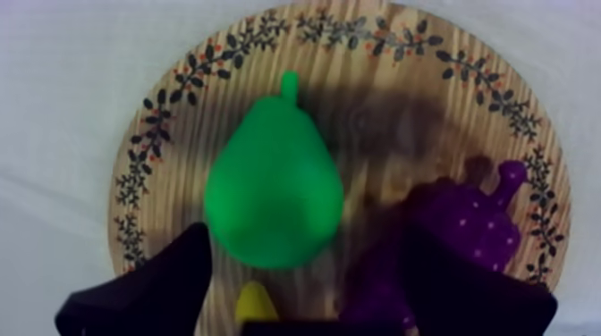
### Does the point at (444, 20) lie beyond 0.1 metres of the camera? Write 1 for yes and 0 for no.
1

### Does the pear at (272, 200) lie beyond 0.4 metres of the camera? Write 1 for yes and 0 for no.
0

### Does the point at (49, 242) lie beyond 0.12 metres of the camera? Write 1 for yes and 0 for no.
1

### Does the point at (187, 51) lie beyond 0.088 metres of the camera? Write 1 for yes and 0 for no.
1

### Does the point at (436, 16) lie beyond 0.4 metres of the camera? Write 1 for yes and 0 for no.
0

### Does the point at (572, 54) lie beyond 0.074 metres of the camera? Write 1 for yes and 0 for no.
1

